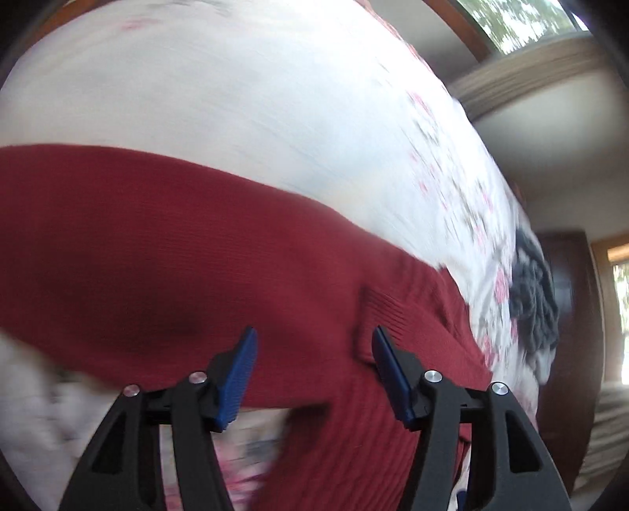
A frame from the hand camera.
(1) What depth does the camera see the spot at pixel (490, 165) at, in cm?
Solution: Approximately 82.8 centimetres.
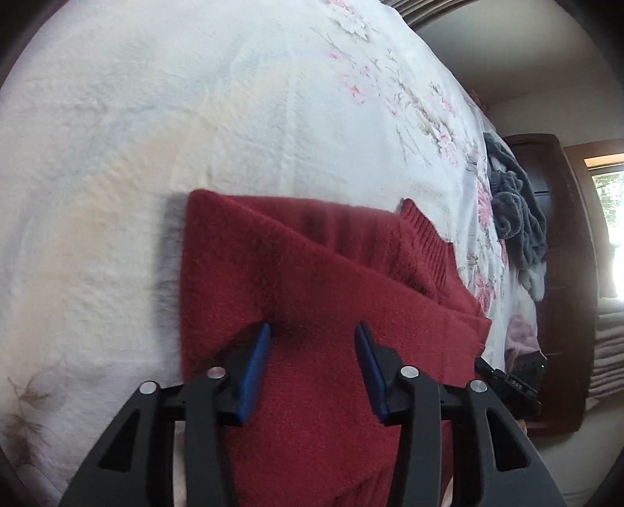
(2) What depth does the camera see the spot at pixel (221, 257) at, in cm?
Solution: Approximately 10.6 centimetres.
